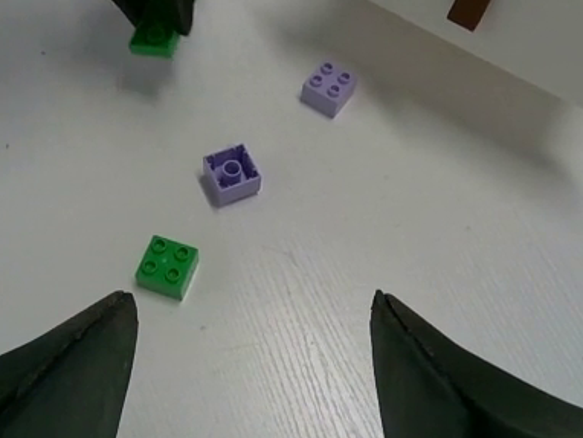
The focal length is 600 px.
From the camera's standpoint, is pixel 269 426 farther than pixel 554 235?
No

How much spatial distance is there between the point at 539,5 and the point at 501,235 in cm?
16.1

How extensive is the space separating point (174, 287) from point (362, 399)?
0.139 metres

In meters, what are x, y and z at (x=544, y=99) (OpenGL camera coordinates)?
(0.214, 0.101, -0.513)

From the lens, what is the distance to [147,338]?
0.381 m

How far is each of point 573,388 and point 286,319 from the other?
196 millimetres

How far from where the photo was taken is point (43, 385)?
9.0 cm

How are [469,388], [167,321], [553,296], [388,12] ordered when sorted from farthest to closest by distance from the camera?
[388,12], [553,296], [167,321], [469,388]

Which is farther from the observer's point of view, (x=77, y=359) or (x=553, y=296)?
(x=553, y=296)

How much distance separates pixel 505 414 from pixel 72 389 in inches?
2.78

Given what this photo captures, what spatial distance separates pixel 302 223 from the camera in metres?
0.432

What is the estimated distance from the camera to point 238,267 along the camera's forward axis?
410 millimetres

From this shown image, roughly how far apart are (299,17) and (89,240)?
0.269 meters

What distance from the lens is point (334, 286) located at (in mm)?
412

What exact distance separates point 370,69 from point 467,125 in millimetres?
94

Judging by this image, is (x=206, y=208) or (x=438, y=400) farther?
(x=206, y=208)

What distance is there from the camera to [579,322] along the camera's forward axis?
0.418 metres

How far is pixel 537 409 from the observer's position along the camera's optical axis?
79mm

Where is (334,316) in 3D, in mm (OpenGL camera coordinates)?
(29, -66, -401)

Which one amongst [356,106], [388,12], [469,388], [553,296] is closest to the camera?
[469,388]

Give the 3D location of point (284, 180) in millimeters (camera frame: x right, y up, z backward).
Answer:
(-5, 28, -447)

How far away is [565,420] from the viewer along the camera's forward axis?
0.074m

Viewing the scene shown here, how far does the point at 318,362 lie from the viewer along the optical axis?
15.15 inches
